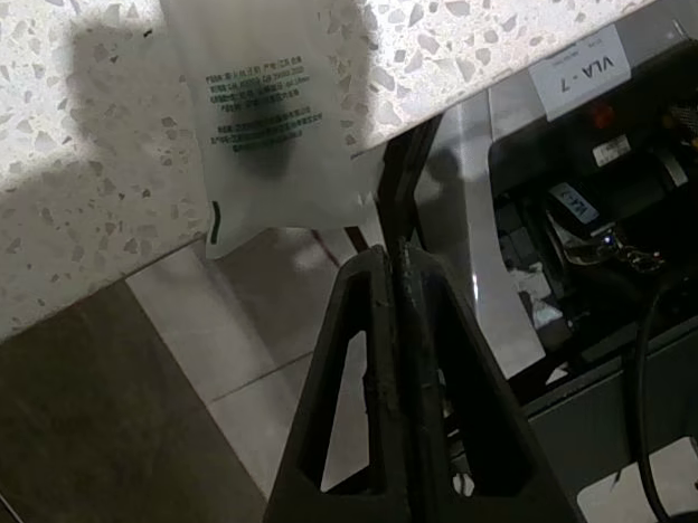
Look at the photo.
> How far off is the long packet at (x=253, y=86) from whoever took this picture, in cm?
15.3 cm
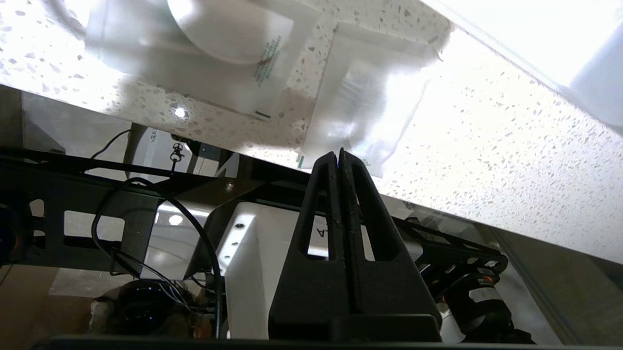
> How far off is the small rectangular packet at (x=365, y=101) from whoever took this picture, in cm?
20.1 cm
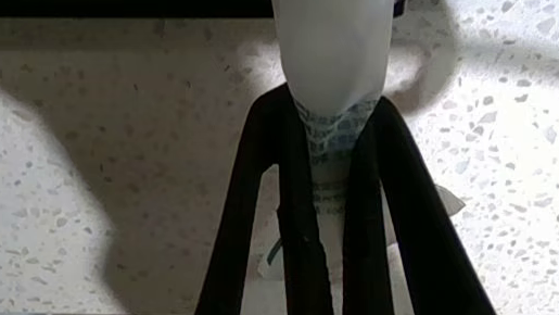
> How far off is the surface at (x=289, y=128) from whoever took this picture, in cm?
11.8 cm
